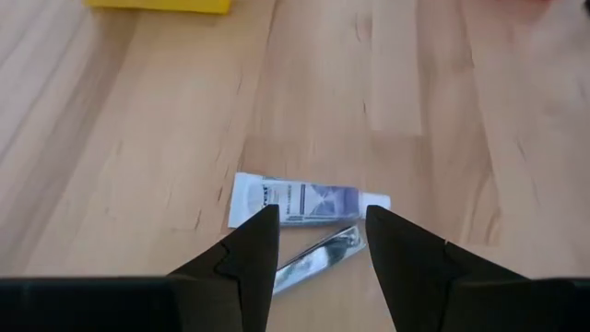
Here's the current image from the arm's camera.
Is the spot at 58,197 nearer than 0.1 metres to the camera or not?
No
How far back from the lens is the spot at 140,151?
The range from the camera to the spot at 140,151 is 0.207 metres.
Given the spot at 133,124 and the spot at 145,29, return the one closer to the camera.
Weighing the spot at 133,124 against the spot at 145,29 for camera distance, the nearer is the spot at 133,124.
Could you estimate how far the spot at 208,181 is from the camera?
Relative to the camera, the spot at 208,181 sits at a depth of 0.202 metres.
